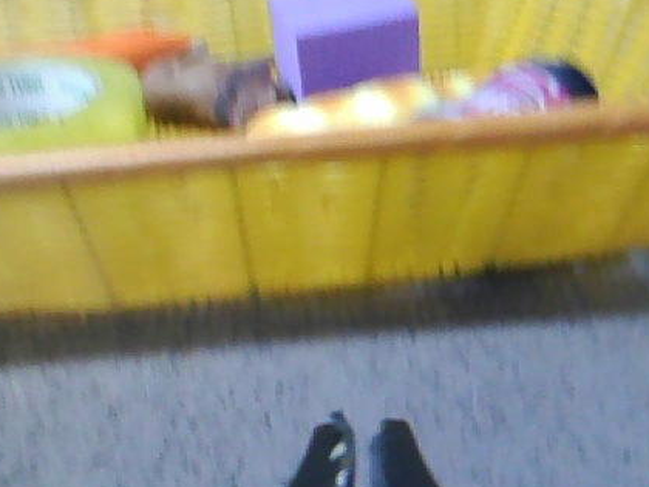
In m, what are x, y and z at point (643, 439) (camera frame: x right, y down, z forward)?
(0.087, 0.053, 0.202)

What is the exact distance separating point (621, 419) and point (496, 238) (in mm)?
68

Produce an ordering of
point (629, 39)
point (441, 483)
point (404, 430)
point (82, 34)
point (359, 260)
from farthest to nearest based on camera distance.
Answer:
point (82, 34) > point (629, 39) > point (359, 260) > point (441, 483) > point (404, 430)

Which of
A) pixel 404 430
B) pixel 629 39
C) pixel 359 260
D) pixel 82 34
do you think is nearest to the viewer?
pixel 404 430

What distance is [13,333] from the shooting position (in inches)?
10.36

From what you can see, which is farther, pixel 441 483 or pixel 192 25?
pixel 192 25

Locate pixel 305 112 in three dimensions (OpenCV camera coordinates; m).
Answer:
(-0.008, -0.055, 0.321)

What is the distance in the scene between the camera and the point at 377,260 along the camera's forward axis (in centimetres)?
24.9

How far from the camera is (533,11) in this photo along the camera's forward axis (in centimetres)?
43.0

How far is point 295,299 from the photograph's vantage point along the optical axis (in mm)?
272

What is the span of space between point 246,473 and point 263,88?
0.219m

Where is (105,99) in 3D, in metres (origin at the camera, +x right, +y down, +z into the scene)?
(-0.083, -0.055, 0.295)

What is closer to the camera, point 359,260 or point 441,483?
point 441,483

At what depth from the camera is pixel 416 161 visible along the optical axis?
20.8 cm

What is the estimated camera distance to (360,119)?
305mm

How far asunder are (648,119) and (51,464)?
0.610ft

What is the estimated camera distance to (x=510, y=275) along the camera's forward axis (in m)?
0.277

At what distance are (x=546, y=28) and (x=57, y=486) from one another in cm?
33.8

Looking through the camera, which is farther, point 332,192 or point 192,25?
point 192,25

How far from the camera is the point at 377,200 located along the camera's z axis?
222 millimetres

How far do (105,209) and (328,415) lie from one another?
86 mm

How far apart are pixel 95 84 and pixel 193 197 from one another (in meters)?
0.128

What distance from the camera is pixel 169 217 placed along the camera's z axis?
0.725 feet
